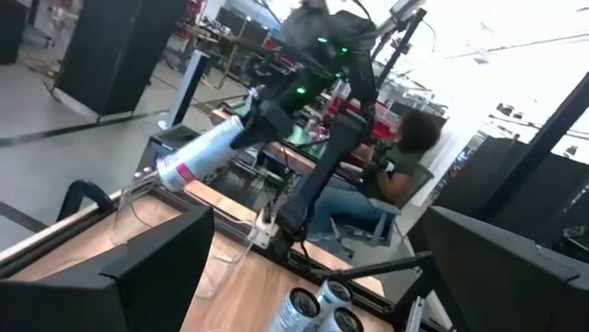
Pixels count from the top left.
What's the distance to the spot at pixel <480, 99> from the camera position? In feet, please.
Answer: 13.2 feet
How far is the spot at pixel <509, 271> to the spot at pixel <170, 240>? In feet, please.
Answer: 0.3 feet
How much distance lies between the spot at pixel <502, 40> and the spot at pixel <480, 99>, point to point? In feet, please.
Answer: 2.4 feet
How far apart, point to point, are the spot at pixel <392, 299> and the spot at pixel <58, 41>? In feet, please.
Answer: 14.6 feet
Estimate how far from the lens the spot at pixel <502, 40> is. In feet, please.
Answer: 12.0 feet
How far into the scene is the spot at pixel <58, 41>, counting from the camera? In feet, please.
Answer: 11.4 feet
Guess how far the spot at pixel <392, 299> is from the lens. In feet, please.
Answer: 2.7 feet
